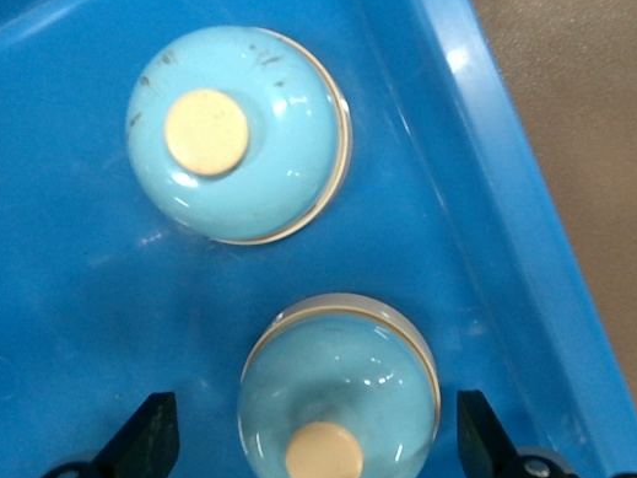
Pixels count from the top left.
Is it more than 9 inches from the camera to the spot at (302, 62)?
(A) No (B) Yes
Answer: (A) No
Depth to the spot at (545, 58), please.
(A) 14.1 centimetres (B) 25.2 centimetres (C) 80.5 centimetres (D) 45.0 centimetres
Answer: (A) 14.1 centimetres
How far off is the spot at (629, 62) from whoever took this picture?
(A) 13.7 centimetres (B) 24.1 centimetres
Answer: (A) 13.7 centimetres
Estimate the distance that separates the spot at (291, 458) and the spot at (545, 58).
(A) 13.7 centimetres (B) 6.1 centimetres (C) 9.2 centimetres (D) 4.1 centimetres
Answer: (A) 13.7 centimetres
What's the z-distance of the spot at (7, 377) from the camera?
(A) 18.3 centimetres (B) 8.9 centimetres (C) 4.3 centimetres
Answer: (A) 18.3 centimetres
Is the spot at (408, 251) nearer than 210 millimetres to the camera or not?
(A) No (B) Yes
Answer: (B) Yes
